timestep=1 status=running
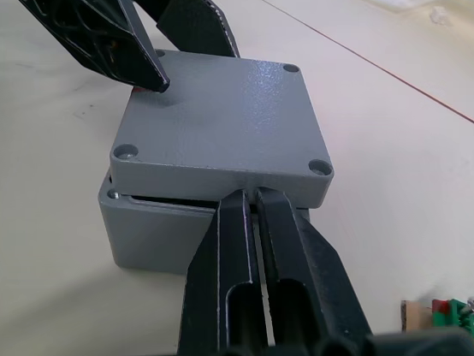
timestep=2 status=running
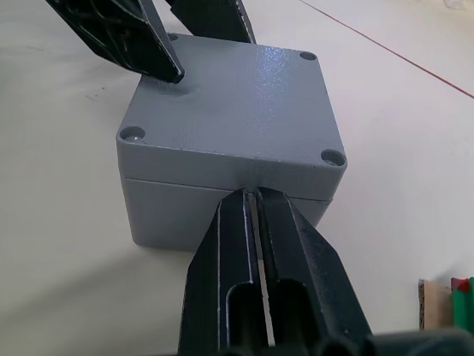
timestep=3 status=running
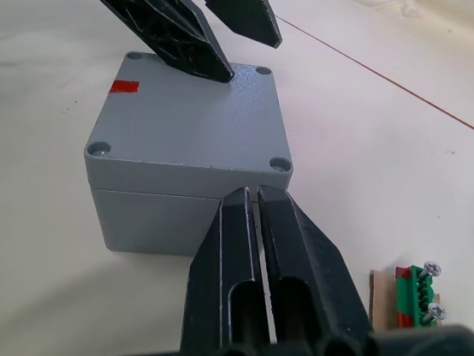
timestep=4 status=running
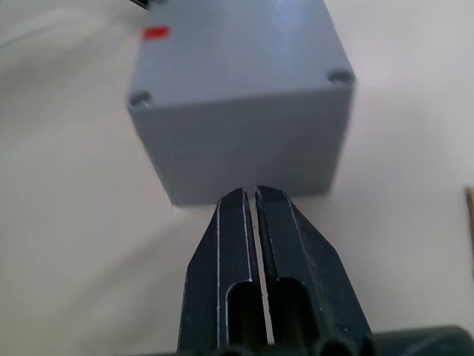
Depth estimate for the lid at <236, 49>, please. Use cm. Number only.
10.2
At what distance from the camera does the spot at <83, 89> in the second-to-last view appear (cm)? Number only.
20.5
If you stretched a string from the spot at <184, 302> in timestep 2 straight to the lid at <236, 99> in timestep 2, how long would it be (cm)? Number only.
7.0
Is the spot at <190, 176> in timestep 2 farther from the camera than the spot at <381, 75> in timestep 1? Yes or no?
no
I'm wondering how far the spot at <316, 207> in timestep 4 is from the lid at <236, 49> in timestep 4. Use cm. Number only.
6.6
